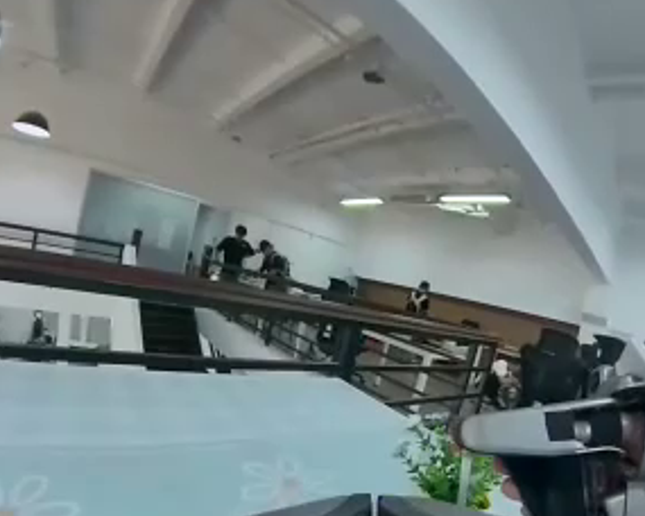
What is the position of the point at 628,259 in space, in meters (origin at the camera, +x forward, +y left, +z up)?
(3.811, -4.320, 0.184)

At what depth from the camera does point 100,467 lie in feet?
1.25

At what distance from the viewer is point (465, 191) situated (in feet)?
17.32

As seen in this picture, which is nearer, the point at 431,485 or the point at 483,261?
the point at 431,485

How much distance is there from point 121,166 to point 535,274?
7.00m

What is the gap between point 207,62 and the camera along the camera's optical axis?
4.69 metres

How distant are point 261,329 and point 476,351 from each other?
3420mm

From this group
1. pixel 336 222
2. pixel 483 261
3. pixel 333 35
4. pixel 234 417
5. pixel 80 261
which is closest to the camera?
pixel 234 417

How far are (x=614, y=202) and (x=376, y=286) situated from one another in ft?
13.91

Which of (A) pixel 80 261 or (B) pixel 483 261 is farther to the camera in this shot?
(B) pixel 483 261

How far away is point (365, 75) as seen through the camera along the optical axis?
2888mm

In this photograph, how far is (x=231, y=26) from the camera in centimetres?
386.1

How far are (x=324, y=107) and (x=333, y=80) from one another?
0.76 metres

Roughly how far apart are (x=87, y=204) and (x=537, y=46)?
6.47 metres

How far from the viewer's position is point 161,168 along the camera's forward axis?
6.03 m

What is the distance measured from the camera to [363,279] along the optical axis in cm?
678.5

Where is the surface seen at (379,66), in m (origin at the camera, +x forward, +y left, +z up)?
(3.704, -0.574, 2.168)

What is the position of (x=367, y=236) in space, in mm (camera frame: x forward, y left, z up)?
(6899, -895, 445)

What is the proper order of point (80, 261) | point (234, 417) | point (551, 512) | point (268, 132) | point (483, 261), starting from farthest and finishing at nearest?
point (268, 132)
point (483, 261)
point (80, 261)
point (234, 417)
point (551, 512)

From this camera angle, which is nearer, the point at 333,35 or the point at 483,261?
the point at 333,35

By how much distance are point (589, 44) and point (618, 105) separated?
0.75m

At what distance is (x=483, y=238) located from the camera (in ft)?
17.68

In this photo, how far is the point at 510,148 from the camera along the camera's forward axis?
6.384 ft
